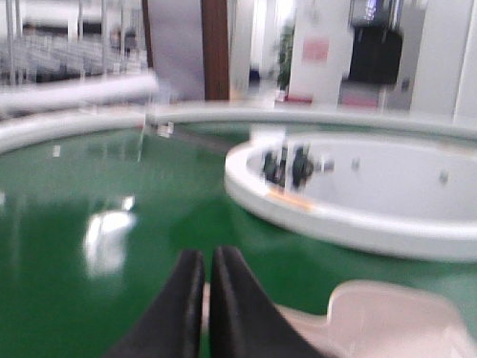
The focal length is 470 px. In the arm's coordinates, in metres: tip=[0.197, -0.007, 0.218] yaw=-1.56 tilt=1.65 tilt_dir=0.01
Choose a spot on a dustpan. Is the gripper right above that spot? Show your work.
Dustpan: at (402, 345)
Where the gripper would land: below the image
Gap right in the image ≈ 0.186 m
Gap up in the image ≈ 0.253 m
Image right, in the arm's axes = (cos(yaw), sin(yaw)) = (cos(-1.56), sin(-1.56)) = (0.011, -1.000)
Image up, in the arm's axes = (-sin(yaw), cos(yaw)) = (1.000, 0.011)
Move = gap right × image right + gap up × image up = 0.186 × (0.011, -1.000) + 0.253 × (1.000, 0.011) = (0.255, -0.183) m
New position = tip + move = (0.197, -0.007) + (0.255, -0.183) = (0.452, -0.190) m
Length of the move = √(0.255² + (-0.183)²) = 0.314 m
Lined up (within 0.02 m)? 0.314 ≥ 0.02, so no
